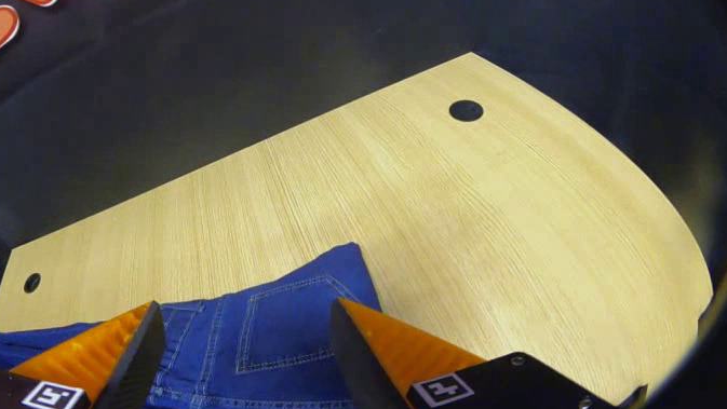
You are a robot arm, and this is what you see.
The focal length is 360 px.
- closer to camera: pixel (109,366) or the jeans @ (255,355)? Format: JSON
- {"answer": "pixel (109,366)"}
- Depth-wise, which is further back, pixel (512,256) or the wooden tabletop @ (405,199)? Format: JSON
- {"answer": "wooden tabletop @ (405,199)"}
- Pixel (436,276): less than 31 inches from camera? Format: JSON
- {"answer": true}
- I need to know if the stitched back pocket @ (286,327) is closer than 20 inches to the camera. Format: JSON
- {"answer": true}
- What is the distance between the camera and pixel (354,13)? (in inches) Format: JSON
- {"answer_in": 15.5}
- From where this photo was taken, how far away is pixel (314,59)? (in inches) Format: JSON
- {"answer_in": 16.9}
